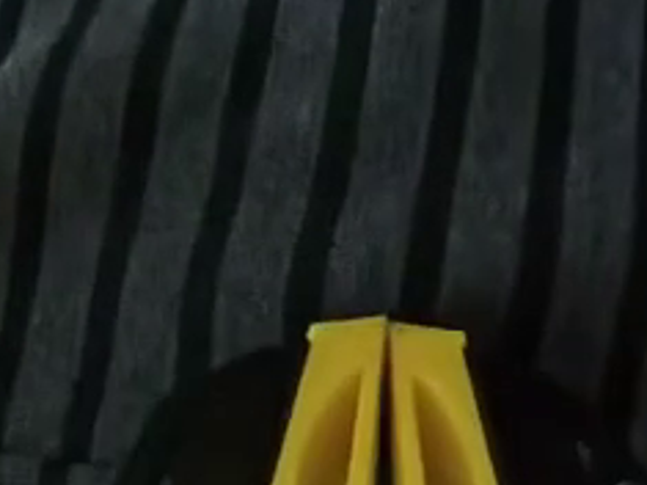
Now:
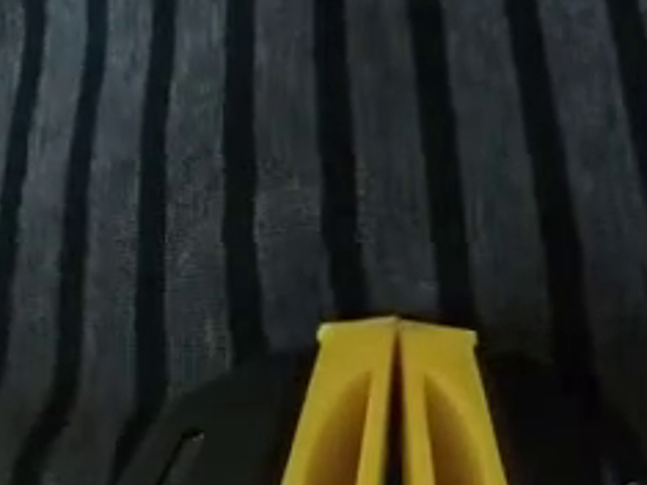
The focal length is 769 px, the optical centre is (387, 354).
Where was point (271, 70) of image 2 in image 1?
out of view
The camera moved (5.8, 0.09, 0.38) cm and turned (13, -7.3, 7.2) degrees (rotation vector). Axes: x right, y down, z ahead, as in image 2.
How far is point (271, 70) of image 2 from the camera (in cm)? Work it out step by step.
Match in image 1: out of view, so can't triangulate
Depth by eye ~ 20.6 cm
